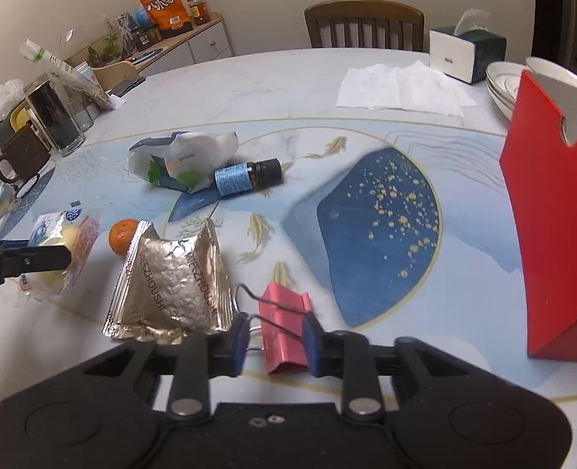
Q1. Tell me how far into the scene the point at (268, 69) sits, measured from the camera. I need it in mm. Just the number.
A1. 497

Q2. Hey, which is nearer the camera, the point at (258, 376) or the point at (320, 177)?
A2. point at (258, 376)

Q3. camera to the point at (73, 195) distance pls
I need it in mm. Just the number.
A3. 365

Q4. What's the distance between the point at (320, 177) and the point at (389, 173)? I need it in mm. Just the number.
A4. 66

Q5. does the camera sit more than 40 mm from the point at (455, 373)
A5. Yes

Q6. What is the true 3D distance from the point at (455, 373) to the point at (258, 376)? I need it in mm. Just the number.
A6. 134

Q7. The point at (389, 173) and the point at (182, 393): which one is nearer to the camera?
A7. point at (182, 393)

